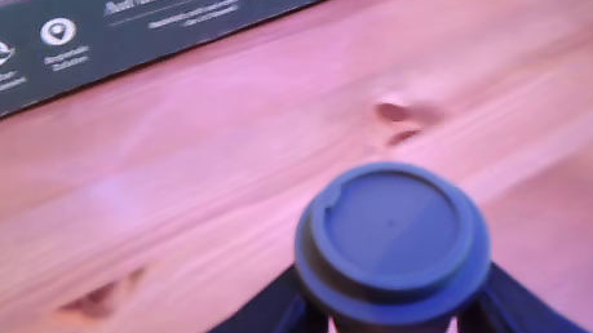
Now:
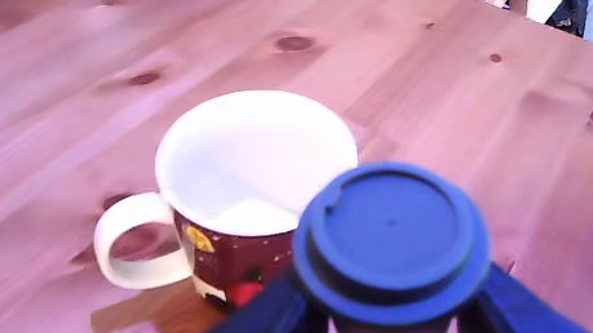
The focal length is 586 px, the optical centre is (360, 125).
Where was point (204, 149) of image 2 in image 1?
out of view
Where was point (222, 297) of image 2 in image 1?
out of view
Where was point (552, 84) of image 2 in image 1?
out of view
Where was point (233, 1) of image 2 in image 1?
out of view
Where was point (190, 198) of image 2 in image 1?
out of view
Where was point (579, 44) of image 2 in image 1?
out of view
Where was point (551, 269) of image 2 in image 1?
out of view
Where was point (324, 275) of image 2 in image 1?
on the gripper
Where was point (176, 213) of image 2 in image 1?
out of view
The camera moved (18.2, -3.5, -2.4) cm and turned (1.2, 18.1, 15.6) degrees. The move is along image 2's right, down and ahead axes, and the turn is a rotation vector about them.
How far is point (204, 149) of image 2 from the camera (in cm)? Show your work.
In image 1: out of view, so can't triangulate
Depth ≈ 26.7 cm
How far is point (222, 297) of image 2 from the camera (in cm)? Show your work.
In image 1: out of view, so can't triangulate
Depth ≈ 25.6 cm
